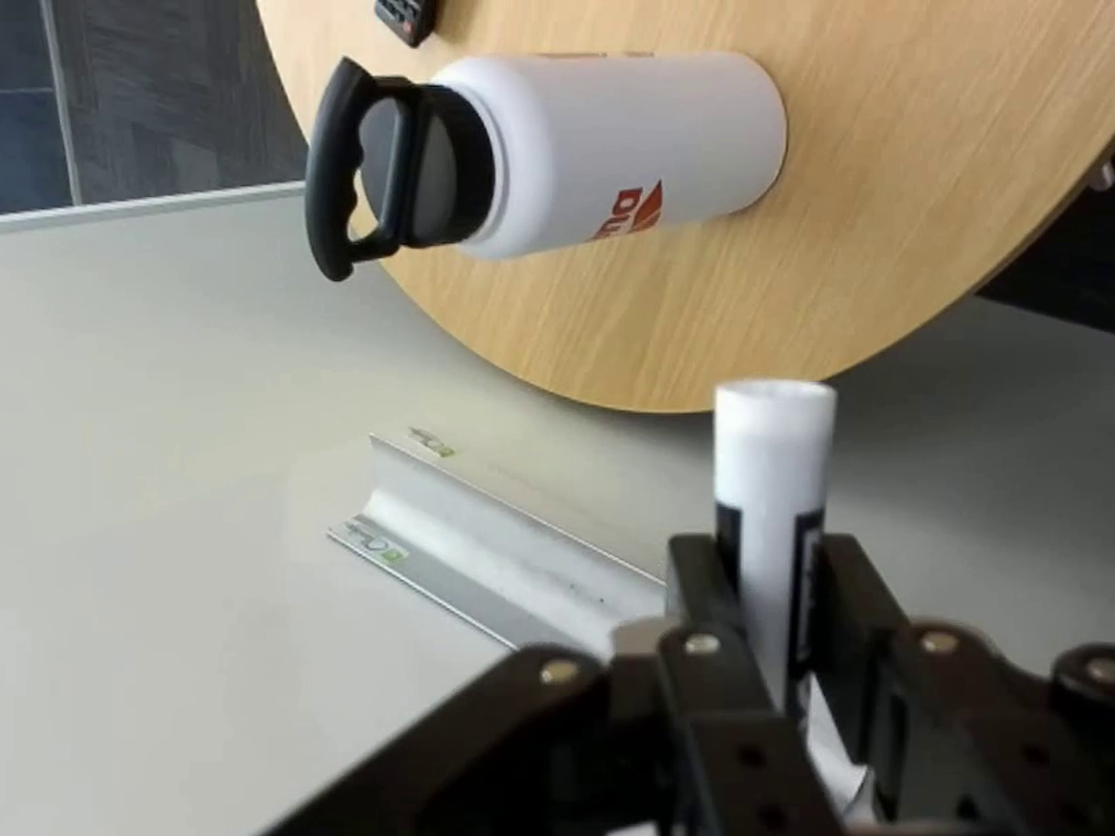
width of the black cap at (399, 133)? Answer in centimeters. ~7.7 centimeters
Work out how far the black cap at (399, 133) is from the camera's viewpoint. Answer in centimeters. ~41.4 centimeters
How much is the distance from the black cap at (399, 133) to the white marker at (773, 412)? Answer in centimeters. ~31.0 centimeters
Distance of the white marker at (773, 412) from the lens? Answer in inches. ~6.1 inches
